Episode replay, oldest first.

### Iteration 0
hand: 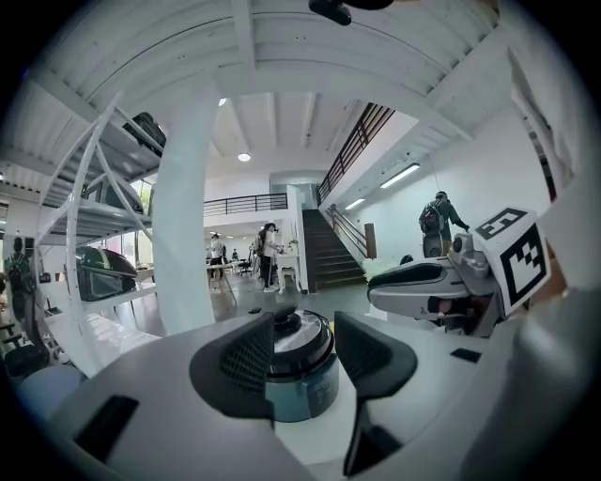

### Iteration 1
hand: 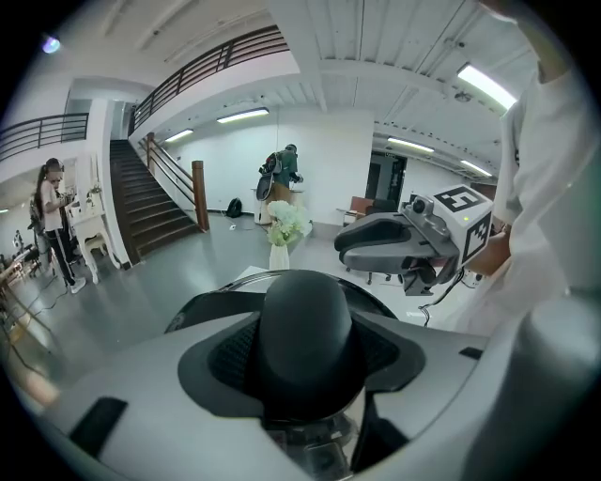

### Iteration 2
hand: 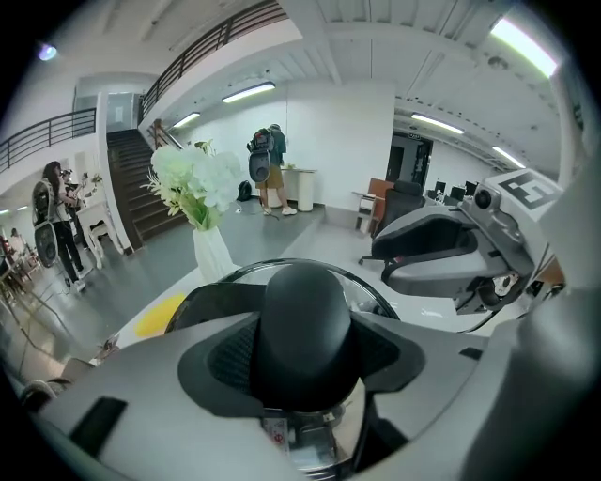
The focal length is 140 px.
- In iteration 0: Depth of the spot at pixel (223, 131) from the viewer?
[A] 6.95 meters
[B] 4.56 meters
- [B]
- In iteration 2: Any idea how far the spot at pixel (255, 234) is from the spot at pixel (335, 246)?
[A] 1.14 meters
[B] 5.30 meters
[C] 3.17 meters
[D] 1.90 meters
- [A]
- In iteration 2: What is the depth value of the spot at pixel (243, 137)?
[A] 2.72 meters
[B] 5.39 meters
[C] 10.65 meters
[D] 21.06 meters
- [A]
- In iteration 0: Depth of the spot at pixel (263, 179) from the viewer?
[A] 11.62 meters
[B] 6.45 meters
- [B]
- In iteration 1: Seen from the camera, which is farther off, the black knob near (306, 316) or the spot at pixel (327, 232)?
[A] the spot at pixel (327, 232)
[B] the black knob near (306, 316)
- [A]
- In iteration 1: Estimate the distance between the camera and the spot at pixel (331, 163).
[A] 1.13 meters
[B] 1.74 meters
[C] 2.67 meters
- [C]
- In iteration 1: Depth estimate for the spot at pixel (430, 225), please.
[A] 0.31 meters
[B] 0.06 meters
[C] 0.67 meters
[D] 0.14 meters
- [D]
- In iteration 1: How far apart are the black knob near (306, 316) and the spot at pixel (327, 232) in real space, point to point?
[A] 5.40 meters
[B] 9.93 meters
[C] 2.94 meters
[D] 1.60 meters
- [C]
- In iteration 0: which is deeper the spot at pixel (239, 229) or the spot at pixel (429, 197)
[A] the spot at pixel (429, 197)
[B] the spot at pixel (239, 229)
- [B]
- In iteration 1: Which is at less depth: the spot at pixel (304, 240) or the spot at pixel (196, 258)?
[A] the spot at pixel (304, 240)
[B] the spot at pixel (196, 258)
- [B]
